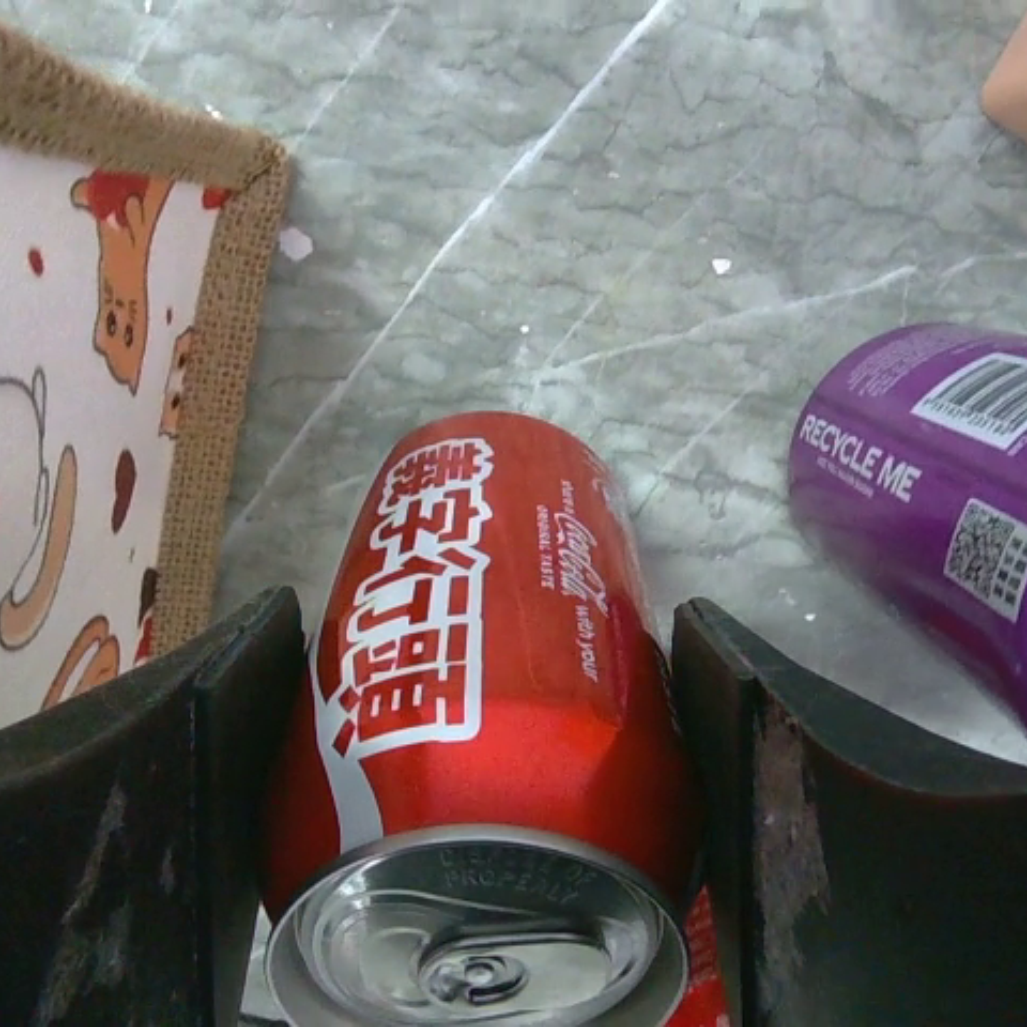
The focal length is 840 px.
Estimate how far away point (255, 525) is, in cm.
20.8
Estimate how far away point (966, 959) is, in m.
0.05
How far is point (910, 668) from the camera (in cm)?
23.2
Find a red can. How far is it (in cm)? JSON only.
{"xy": [484, 807], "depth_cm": 9.6}
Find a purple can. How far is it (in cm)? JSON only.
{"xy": [998, 480], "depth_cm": 12.8}
